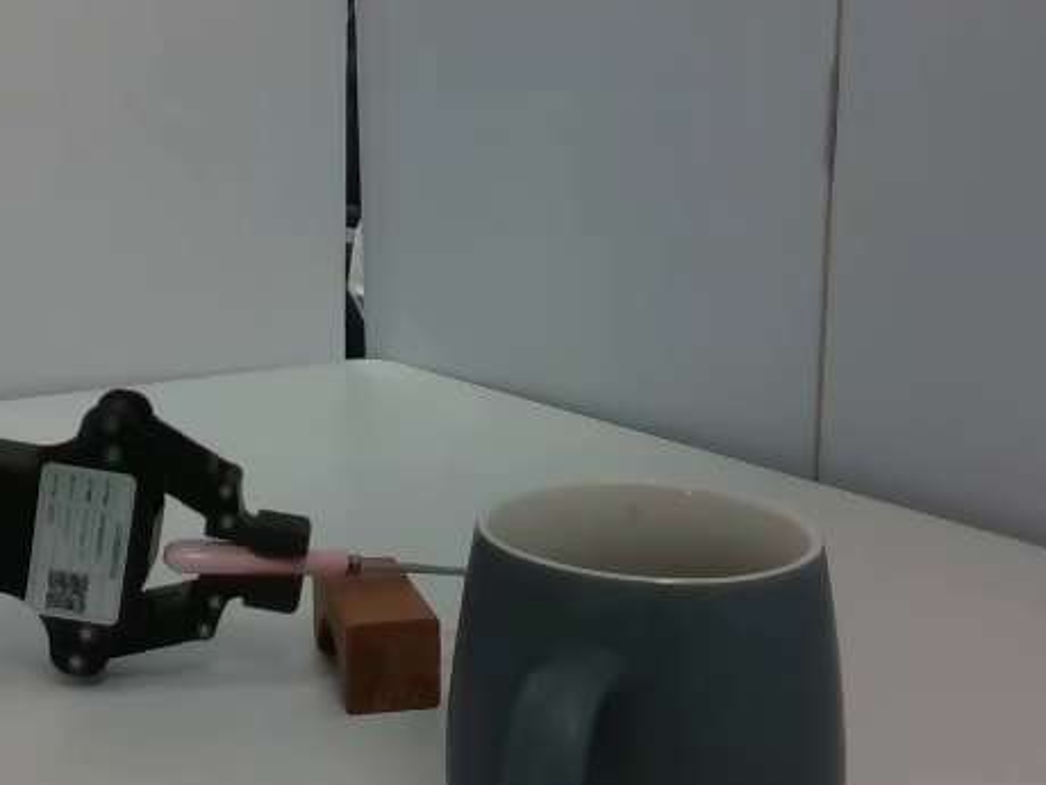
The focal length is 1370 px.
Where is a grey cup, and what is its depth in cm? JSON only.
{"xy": [649, 688], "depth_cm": 27.8}
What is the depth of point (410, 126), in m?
0.970
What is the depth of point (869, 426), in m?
0.659
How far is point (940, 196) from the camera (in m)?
0.608
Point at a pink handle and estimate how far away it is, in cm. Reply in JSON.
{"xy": [219, 560], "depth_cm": 44.8}
